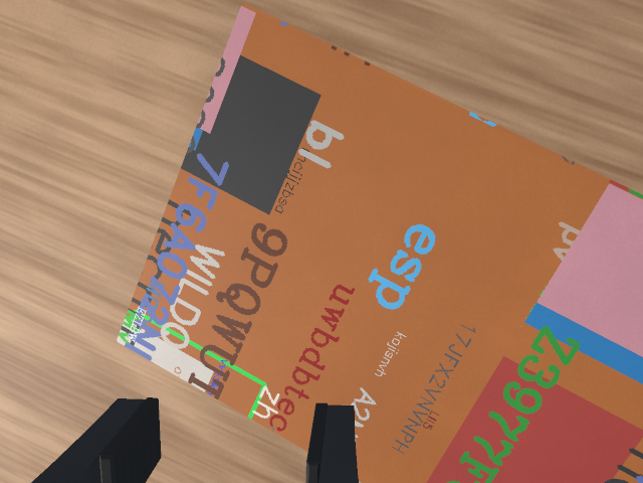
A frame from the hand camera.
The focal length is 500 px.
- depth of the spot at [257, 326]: 167 mm
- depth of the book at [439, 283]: 148 mm
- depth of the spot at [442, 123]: 140 mm
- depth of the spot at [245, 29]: 151 mm
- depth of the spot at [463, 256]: 145 mm
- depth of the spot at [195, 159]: 163 mm
